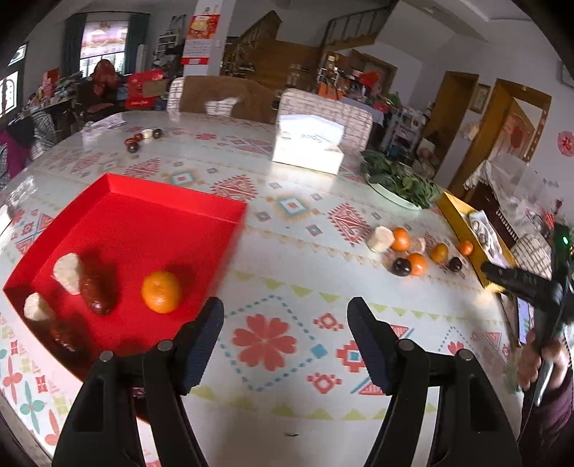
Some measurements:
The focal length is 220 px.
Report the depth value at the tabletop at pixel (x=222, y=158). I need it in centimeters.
The distance from the camera to the tabletop at pixel (x=222, y=158) is 39.3 centimeters.
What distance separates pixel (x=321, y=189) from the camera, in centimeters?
The z-distance from the camera to pixel (x=321, y=189) is 38.4 centimeters.
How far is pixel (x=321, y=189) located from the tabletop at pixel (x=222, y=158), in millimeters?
In the real scene, pixel (x=321, y=189) and the tabletop at pixel (x=222, y=158) are separated by 198 millimeters, point to point.
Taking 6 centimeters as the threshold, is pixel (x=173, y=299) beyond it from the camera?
Yes.
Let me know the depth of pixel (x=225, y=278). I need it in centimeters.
From where the picture was taken, pixel (x=225, y=278) is about 21.1 centimeters away.
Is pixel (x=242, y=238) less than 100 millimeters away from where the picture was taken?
No.
